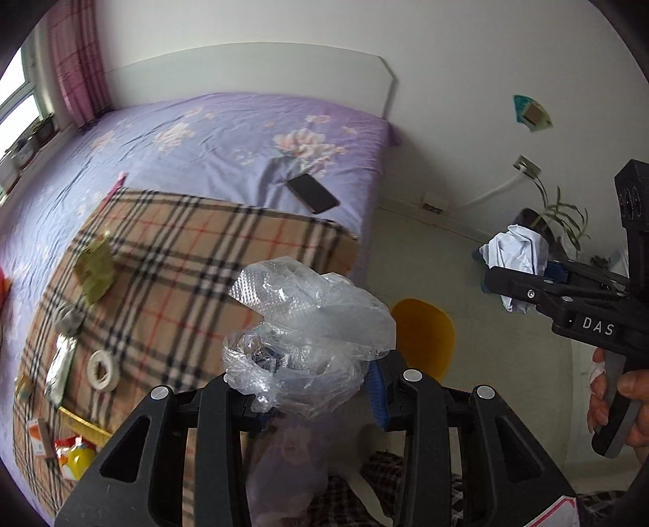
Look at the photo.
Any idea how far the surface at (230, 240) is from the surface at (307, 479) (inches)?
16.9 inches
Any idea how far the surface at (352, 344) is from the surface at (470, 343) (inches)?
45.3 inches
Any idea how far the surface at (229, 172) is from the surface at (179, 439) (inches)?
29.6 inches
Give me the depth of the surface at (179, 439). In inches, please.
2.3 inches
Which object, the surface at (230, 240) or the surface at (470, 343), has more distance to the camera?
the surface at (470, 343)
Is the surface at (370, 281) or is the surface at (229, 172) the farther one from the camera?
the surface at (370, 281)
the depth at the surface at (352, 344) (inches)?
3.5 inches
